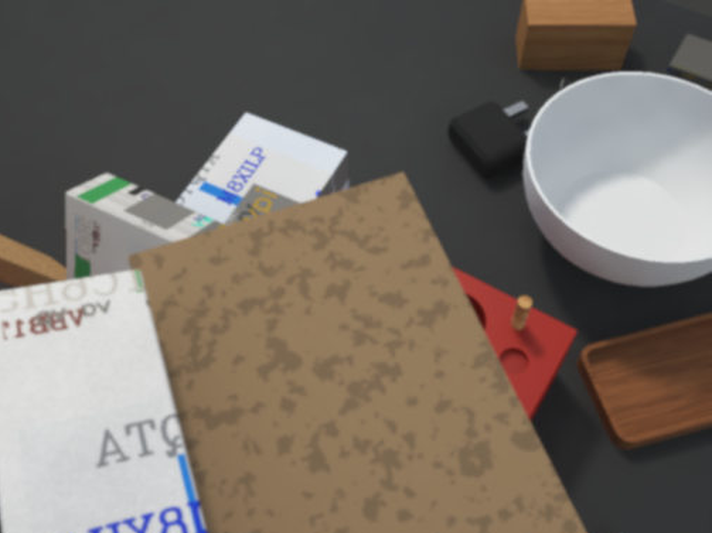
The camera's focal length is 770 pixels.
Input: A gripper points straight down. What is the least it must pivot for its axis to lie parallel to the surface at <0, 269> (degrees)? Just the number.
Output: 0
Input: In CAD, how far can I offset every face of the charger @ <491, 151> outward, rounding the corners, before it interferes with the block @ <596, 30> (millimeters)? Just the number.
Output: 40
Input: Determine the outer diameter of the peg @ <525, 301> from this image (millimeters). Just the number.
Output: 6
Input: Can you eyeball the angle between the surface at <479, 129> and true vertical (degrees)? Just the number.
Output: 90
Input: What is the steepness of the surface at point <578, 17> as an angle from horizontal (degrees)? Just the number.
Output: 1
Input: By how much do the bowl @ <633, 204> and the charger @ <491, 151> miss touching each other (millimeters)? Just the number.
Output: 18
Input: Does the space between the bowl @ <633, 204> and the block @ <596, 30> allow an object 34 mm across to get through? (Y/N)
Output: Y
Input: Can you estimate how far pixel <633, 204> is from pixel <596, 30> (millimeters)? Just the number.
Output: 121
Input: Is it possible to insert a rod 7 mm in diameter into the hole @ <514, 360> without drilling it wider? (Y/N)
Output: Y
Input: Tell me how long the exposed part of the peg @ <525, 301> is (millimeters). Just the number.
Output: 22
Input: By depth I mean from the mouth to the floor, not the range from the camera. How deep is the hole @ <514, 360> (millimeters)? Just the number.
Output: 3
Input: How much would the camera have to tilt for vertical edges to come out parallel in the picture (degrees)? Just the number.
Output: 58
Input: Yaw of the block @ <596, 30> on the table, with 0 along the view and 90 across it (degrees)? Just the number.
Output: 86
